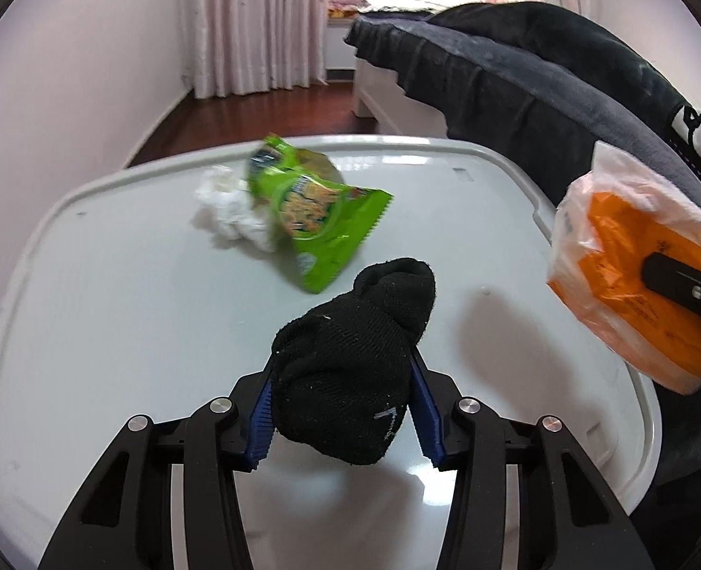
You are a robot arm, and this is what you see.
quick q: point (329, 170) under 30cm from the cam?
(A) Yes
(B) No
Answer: (A) Yes
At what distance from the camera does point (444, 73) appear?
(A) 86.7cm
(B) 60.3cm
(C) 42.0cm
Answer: (C) 42.0cm
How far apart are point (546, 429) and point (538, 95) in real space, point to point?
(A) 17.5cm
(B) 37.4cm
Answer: (B) 37.4cm
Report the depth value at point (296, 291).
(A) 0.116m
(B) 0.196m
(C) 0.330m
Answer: (B) 0.196m
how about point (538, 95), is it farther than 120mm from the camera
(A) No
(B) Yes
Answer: (B) Yes
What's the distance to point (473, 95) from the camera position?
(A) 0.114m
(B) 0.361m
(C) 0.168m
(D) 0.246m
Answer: (B) 0.361m
